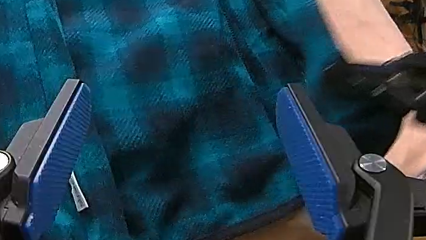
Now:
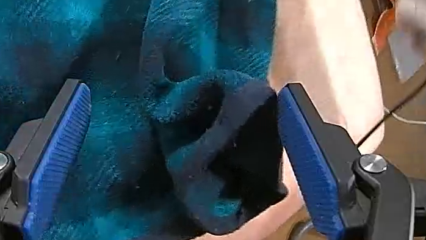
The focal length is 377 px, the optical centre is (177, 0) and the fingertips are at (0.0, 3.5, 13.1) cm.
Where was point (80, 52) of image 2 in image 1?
[188, 114]
